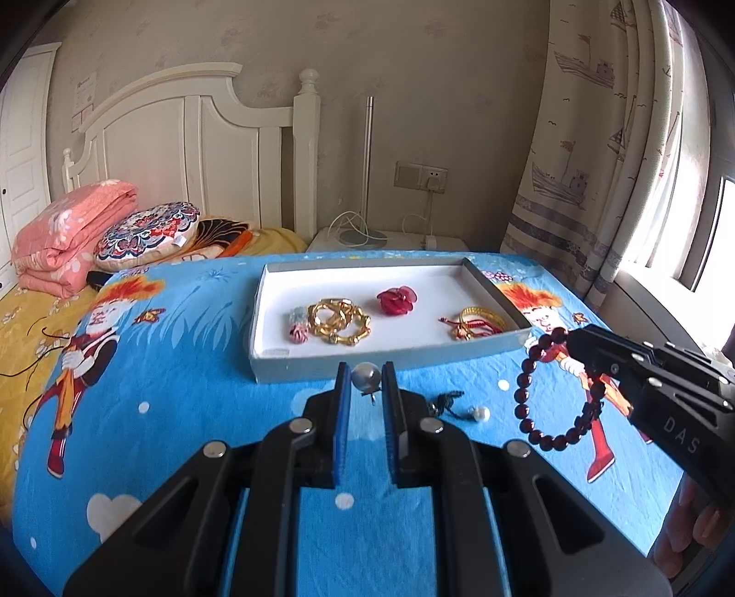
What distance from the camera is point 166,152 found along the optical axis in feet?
2.526

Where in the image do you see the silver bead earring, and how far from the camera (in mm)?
[366, 374], 120 mm

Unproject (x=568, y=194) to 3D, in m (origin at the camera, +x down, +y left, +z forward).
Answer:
(-0.276, -0.514, 0.544)

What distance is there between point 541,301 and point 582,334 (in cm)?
29.9

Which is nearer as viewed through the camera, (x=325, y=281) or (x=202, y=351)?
(x=202, y=351)

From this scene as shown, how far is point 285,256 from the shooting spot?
16.69 inches

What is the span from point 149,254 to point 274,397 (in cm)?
61.4

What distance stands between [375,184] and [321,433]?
921 mm

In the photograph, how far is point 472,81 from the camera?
664 millimetres

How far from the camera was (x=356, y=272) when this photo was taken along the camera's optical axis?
0.373 meters

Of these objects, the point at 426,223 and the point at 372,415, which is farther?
the point at 426,223

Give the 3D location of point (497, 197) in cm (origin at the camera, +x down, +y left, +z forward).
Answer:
(-37.4, -46.5, 88.1)

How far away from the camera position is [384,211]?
36.89 inches

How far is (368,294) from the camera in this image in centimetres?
34.8

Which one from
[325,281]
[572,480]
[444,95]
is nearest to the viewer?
[572,480]

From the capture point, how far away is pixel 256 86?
0.694 metres

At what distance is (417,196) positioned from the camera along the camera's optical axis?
903 millimetres

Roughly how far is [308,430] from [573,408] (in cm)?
27.7
